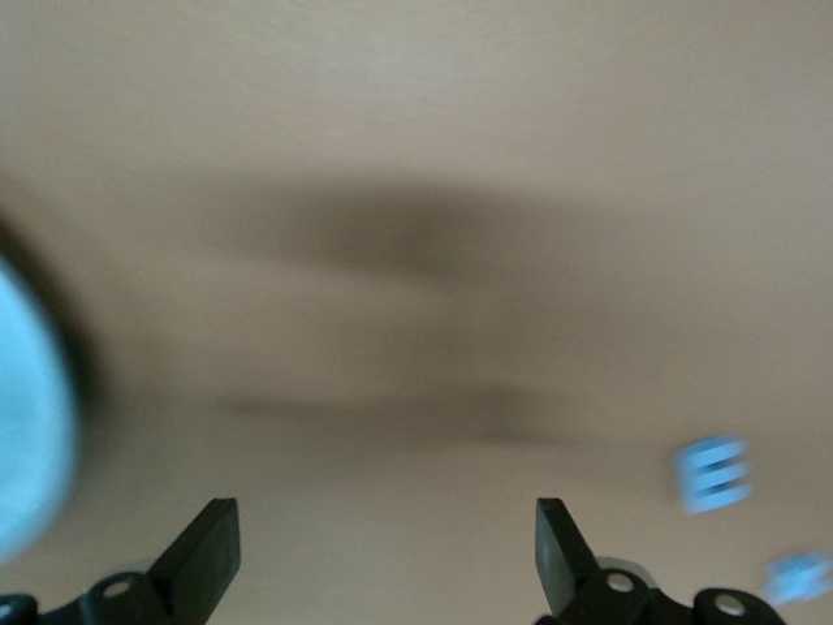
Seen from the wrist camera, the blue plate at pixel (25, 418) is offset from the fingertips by 0.16 metres left.
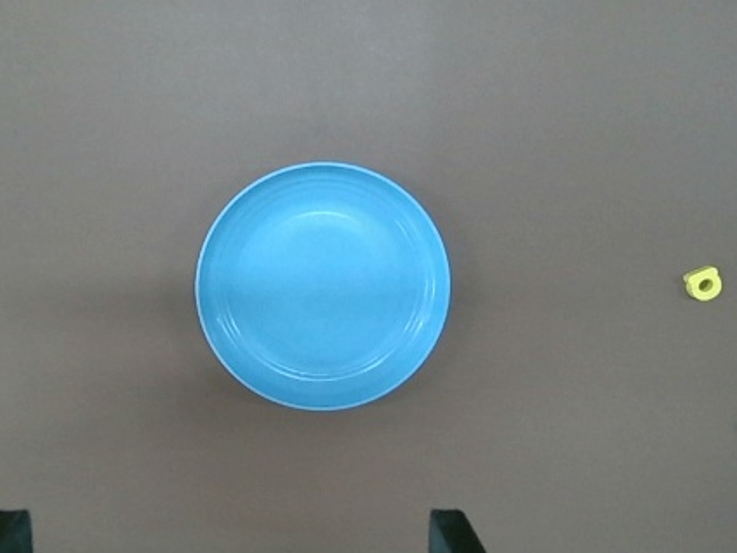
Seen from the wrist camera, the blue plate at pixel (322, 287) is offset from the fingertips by 0.05 metres right.
